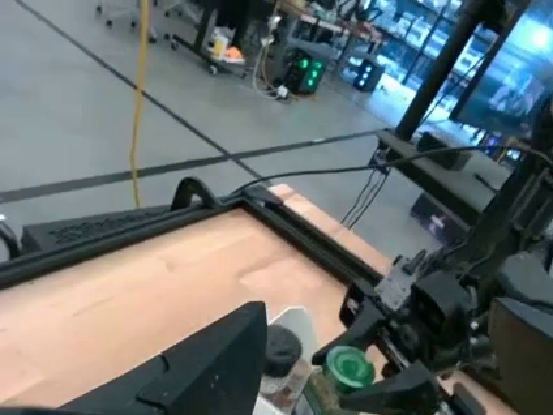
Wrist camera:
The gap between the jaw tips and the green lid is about 26 centimeters.
